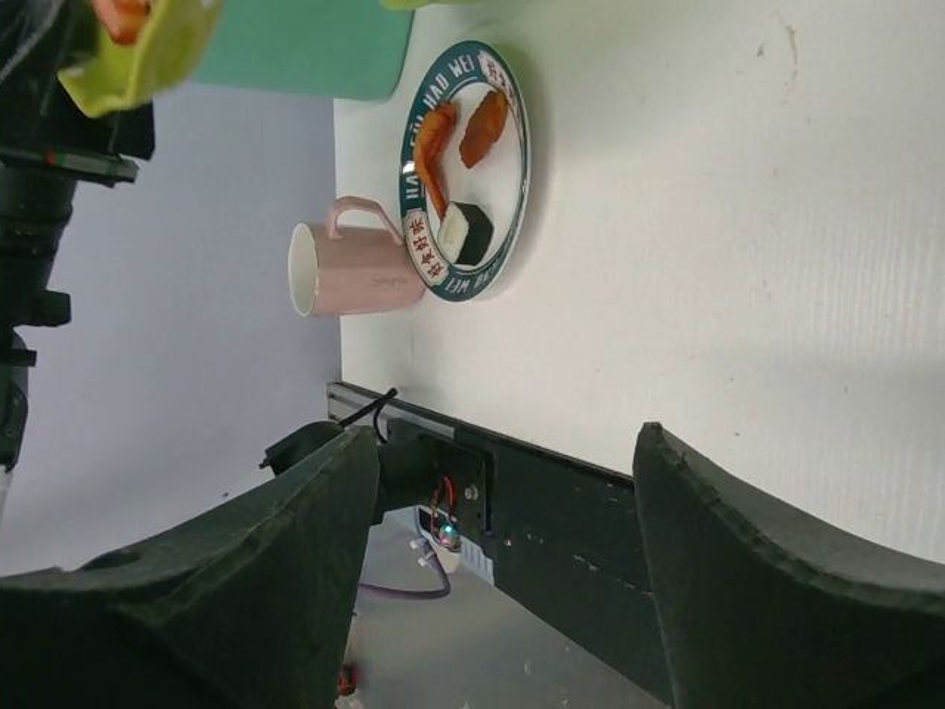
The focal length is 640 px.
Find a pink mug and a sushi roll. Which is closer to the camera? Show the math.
Pink mug: at (352, 272), depth ≈ 54.5 cm
Sushi roll: at (465, 237), depth ≈ 48.8 cm
Depths: 48.8 < 54.5
Answer: sushi roll
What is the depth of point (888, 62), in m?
0.260
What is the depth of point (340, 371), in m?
0.878
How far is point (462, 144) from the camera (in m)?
0.501
